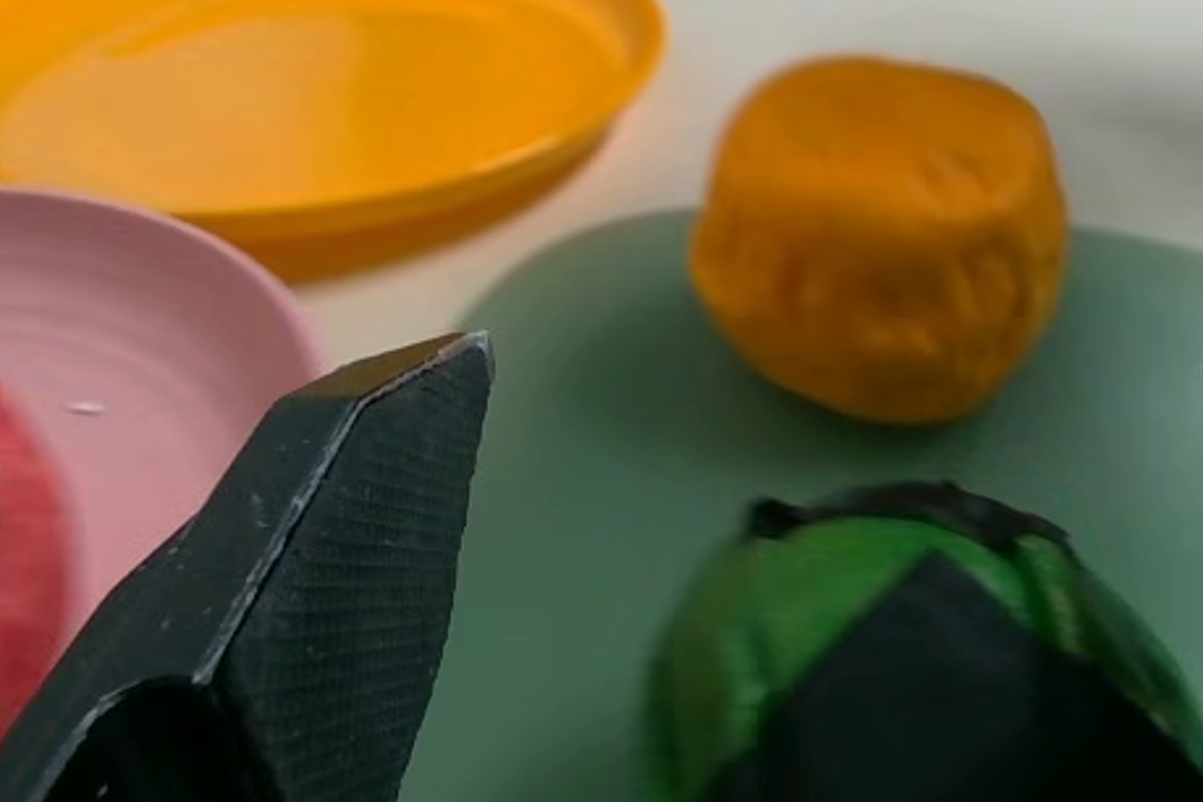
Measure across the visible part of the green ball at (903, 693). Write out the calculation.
Real size ~ 5.6 cm
Endpoints: (648, 693), (1191, 693)
Size in pixels = 1191 - 648 = 543 px
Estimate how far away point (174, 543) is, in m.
0.067
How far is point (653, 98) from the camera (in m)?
0.309
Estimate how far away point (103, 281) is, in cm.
20.7
